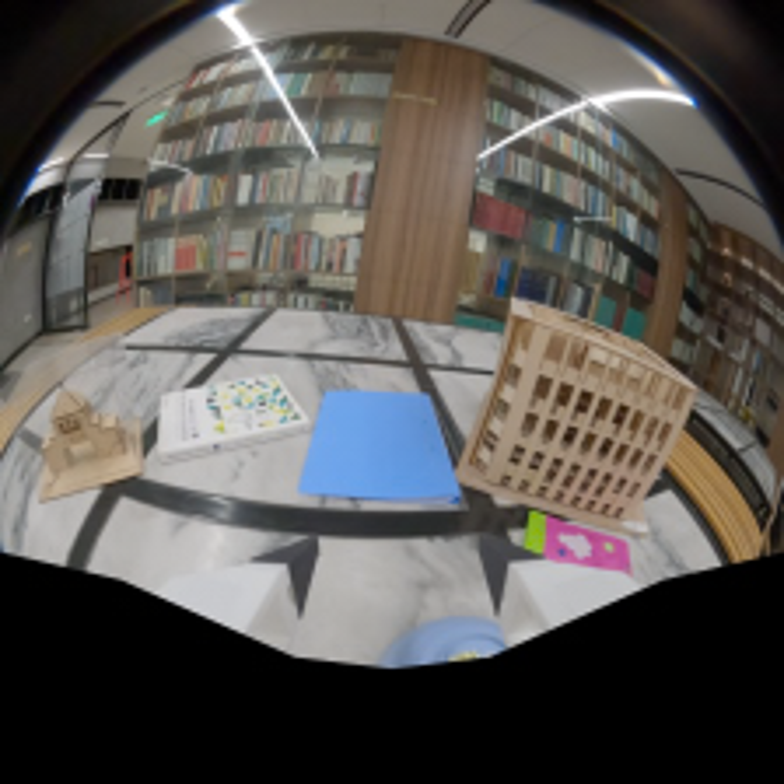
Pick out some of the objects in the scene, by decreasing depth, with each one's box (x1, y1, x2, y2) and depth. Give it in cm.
1. white book: [228, 231, 256, 270]; 183.1 cm
2. blue folder: [301, 392, 462, 504]; 52.1 cm
3. white book: [158, 374, 312, 462]; 50.9 cm
4. wooden building model: [458, 301, 696, 532]; 37.4 cm
5. pink and green booklet: [525, 511, 630, 574]; 35.6 cm
6. light blue round object: [382, 616, 508, 668]; 18.8 cm

